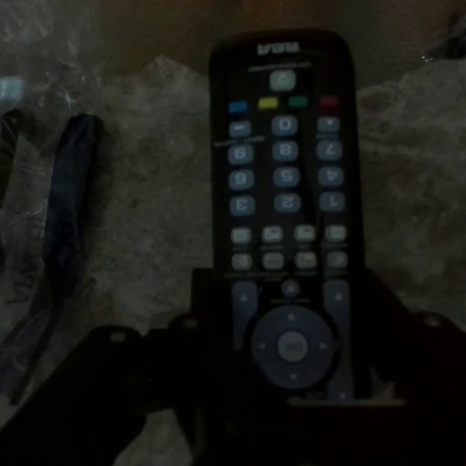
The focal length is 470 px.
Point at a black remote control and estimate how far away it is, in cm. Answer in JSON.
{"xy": [288, 238], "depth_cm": 14.8}
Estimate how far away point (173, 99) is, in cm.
20.8
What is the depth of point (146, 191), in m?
0.206
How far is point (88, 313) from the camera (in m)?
0.205
